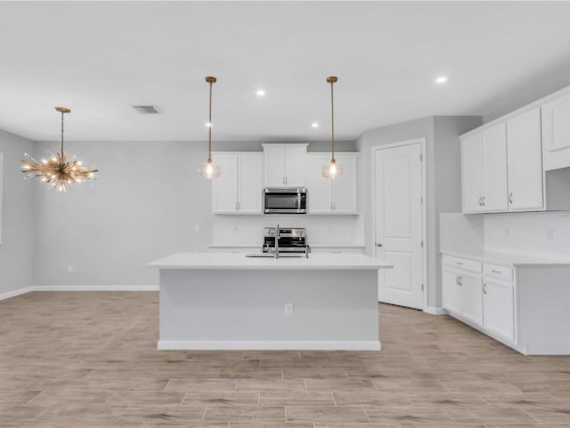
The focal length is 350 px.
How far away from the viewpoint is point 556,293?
331cm

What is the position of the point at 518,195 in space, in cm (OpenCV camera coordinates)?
(238, -19, 366)

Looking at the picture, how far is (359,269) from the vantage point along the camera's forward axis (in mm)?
3283

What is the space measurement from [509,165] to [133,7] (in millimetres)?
3784

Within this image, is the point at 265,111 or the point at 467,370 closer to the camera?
the point at 467,370

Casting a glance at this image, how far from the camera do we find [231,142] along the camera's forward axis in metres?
6.18

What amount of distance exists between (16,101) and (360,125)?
4524 mm

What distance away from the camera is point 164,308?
3353mm

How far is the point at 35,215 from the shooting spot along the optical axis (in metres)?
6.01

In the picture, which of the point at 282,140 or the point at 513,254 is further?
the point at 282,140

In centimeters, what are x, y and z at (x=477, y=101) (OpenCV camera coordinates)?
(229, -134, 426)

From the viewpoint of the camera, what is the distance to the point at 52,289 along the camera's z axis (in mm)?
5977

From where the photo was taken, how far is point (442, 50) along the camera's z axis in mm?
2983

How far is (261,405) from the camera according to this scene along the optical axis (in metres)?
2.37

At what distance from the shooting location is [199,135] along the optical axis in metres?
5.76

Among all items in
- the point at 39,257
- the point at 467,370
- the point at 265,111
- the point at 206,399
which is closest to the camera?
the point at 206,399

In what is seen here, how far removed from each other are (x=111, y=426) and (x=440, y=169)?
4545 millimetres

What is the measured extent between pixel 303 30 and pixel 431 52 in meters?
1.17

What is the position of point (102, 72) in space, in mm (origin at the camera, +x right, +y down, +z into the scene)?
(-1769, -1368, 3307)

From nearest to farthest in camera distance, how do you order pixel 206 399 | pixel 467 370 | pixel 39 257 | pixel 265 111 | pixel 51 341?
pixel 206 399
pixel 467 370
pixel 51 341
pixel 265 111
pixel 39 257

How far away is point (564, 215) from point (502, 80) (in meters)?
1.46

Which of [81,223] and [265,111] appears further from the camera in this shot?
[81,223]

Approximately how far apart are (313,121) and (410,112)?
50.9 inches
